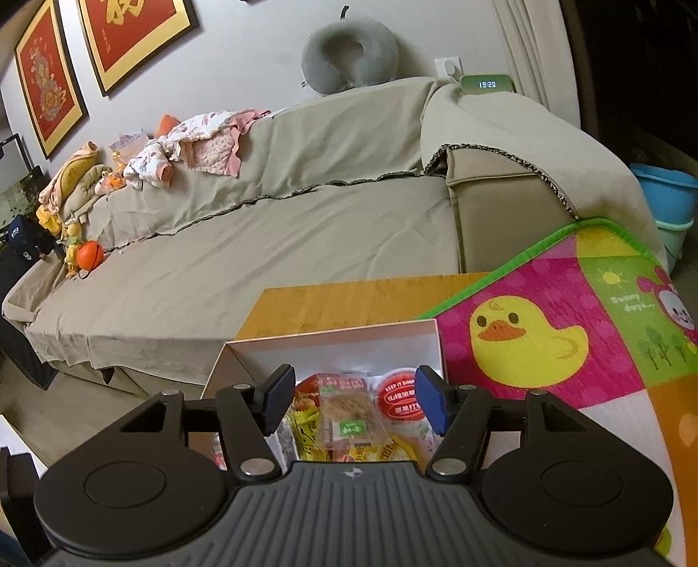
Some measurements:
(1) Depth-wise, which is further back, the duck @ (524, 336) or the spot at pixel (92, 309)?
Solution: The spot at pixel (92, 309).
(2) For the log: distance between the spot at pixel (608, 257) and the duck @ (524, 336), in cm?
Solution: It comes to 18.5cm.
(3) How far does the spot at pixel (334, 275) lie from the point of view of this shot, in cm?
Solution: Roughly 57.5cm.
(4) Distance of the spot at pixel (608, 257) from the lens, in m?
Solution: It's about 0.322m away.
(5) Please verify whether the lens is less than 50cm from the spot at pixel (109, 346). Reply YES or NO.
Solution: NO
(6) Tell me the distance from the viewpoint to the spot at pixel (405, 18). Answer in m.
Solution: Approximately 0.773m.
